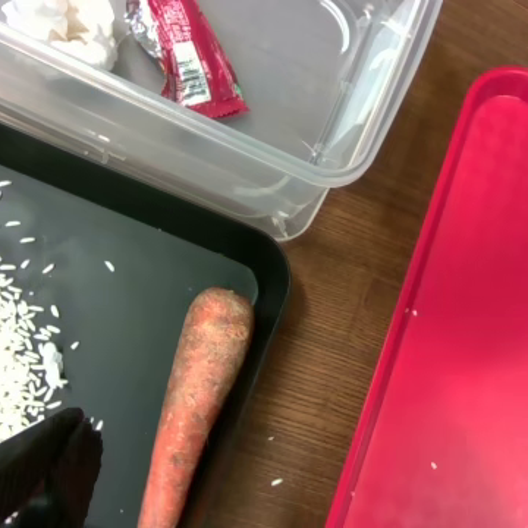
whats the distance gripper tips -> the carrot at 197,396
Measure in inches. 5.8 inches.
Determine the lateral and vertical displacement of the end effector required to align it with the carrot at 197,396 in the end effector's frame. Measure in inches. 2.4 inches left, 3.3 inches down.
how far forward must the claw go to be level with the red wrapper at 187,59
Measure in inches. 8.7 inches.
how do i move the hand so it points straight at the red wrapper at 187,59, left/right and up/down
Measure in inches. 3.1 inches left, 2.3 inches up.
